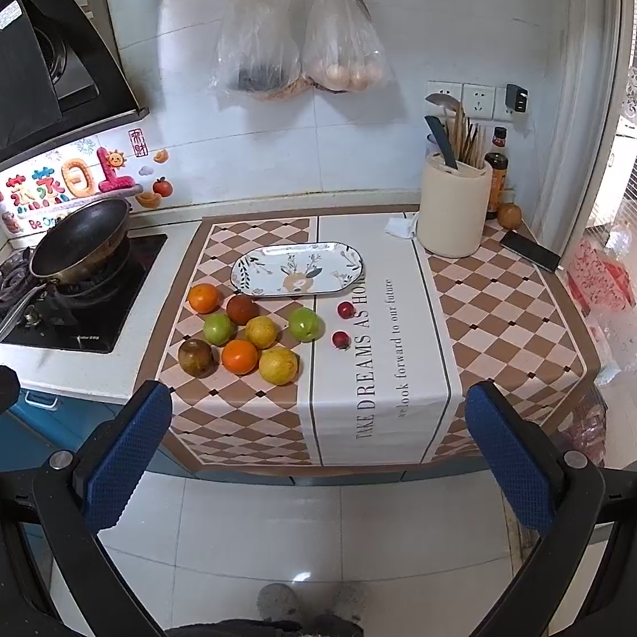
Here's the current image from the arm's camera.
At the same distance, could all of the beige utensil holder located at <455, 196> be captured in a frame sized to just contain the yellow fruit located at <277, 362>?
No.
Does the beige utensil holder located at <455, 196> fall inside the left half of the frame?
No.
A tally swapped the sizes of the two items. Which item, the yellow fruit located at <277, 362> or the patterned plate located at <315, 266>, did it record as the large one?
The yellow fruit.
